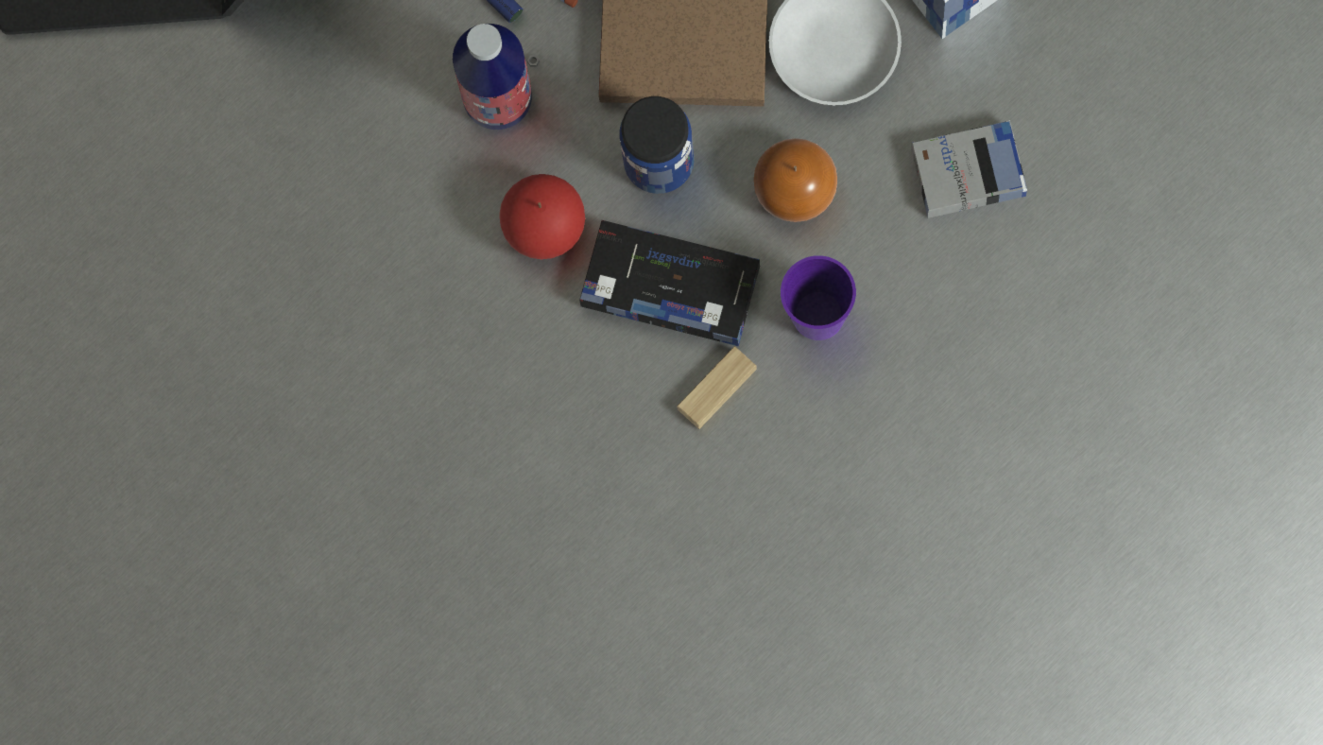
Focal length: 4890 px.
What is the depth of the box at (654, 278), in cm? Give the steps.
True size ≈ 15.0 cm
Endpoints: (589, 262), (750, 303)
Size in the image = √((750 − 589)² + (303 − 262)²) = 166 px
Depth = focal length × true size ÷ size in the image = 4890 × 15.0 ÷ 166 = 441.9 cm
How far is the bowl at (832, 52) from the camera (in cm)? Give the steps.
True size ≈ 11.8 cm
Endpoints: (770, 52), (900, 52)
Size in the image = 900 − 770 = 130 px
Depth = focal length × true size ÷ size in the image = 4890 × 11.8 ÷ 130 = 443.9 cm
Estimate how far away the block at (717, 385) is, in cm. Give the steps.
True size ≈ 7.8 cm
Endpoints: (687, 418), (746, 356)
Size in the image = √((746 − 687)² + (418 − 356)²) = 86 px
Depth = focal length × true size ÷ size in the image = 4890 × 7.8 ÷ 86 = 443.5 cm
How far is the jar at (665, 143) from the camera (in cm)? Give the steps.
True size ≈ 6.3 cm
Endpoints: (621, 148), (692, 141)
Size in the image = √((692 − 621)² + (148 − 141)²) = 71 px
Depth = focal length × true size ÷ size in the image = 4890 × 6.3 ÷ 71 = 433.9 cm
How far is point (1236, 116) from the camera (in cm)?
445.6
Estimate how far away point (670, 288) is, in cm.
441.0
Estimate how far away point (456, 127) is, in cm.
447.9
